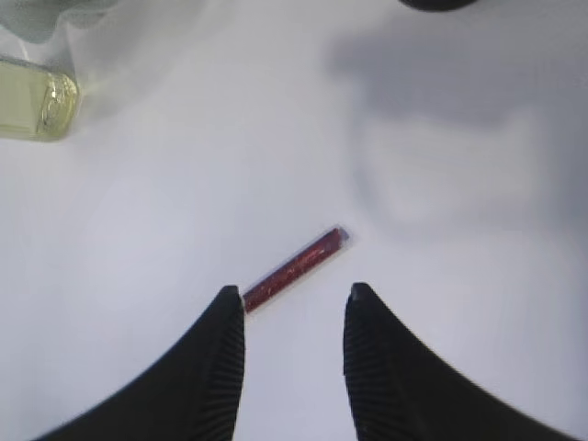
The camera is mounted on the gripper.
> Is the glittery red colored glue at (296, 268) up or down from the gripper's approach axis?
You'd move down.
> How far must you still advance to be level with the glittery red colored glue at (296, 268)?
I'd say 6.4 in.
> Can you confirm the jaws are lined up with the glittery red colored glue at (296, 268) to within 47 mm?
No.
